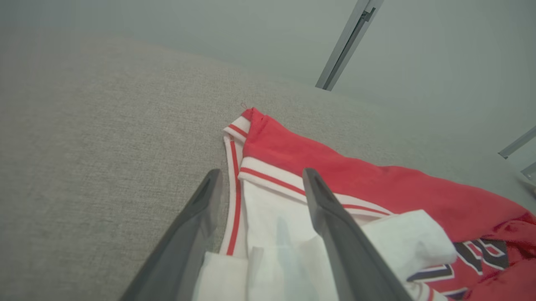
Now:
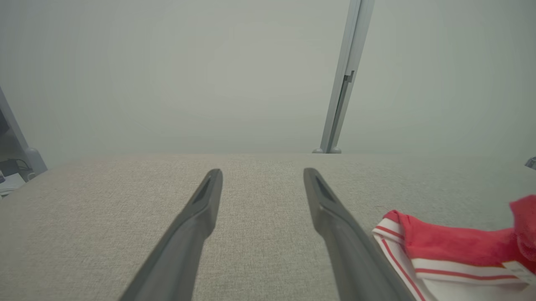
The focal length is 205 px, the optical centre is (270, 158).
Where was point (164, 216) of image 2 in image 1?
[129, 95]
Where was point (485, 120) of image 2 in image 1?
[474, 105]
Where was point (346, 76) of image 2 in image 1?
[365, 12]
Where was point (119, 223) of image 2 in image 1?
[70, 90]
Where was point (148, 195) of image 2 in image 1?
[111, 70]
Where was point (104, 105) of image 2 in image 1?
out of view
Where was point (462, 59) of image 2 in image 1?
[482, 33]
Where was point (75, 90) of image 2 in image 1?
out of view
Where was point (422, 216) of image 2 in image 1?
[407, 162]
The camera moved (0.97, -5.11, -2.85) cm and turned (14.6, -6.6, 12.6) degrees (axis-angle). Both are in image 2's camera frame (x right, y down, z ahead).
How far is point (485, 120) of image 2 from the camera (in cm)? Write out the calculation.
Match in image 1: (474, 105)
Lens distortion: too large to triangulate
Depth by eye ≈ 77.0 cm
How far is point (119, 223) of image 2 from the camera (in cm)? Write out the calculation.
Match in image 1: (70, 90)
Lens distortion: too large to triangulate
Depth by eye ≈ 22.7 cm
